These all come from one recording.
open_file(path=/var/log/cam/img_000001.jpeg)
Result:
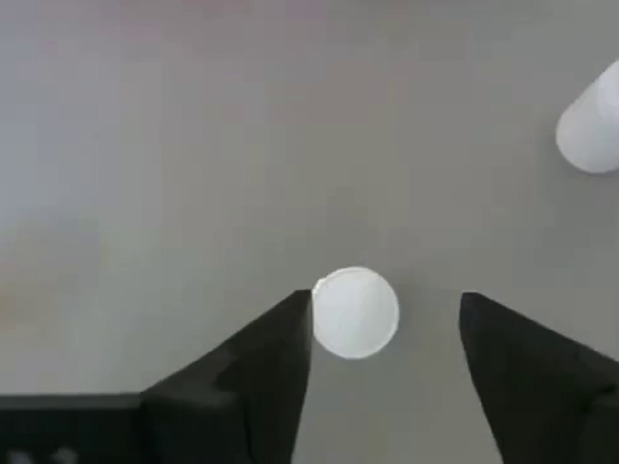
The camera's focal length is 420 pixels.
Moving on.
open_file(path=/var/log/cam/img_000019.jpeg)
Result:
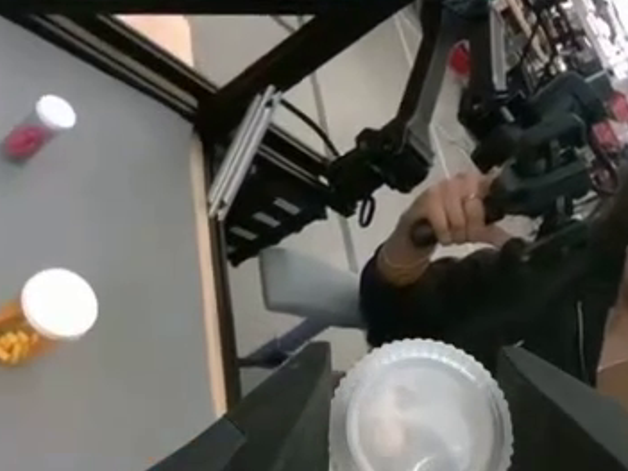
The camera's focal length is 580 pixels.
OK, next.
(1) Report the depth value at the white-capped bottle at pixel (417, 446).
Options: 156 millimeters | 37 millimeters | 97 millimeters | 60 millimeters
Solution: 97 millimeters
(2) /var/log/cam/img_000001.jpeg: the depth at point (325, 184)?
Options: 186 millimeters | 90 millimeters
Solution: 186 millimeters
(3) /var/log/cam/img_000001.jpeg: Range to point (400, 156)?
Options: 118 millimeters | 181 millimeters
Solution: 181 millimeters
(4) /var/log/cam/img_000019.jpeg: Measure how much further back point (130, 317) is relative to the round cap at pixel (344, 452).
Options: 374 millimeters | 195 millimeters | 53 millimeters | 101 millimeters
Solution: 374 millimeters
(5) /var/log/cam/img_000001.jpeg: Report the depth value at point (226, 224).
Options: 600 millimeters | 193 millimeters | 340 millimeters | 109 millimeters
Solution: 193 millimeters
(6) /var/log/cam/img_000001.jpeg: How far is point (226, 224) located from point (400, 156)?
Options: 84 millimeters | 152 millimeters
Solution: 84 millimeters
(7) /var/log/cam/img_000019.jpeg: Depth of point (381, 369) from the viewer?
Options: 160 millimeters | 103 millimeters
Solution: 103 millimeters
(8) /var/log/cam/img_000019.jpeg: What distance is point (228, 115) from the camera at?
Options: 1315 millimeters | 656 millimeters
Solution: 656 millimeters
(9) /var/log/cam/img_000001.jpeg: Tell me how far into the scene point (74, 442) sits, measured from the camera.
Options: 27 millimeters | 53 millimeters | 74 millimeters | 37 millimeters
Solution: 37 millimeters
